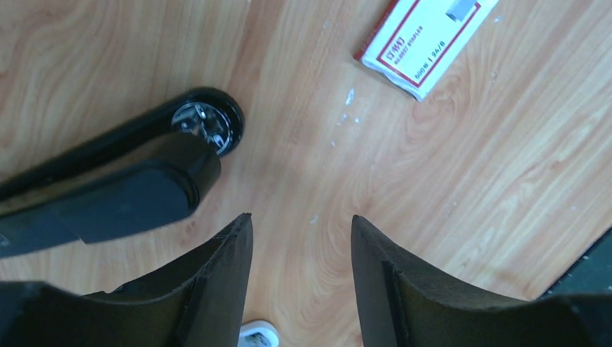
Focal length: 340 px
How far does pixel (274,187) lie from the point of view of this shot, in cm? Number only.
20.2

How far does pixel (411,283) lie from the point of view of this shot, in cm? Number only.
7.7

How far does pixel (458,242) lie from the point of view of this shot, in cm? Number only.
23.3

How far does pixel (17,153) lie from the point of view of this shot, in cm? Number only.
17.9

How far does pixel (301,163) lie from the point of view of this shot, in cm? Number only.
19.5

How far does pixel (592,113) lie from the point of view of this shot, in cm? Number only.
19.4

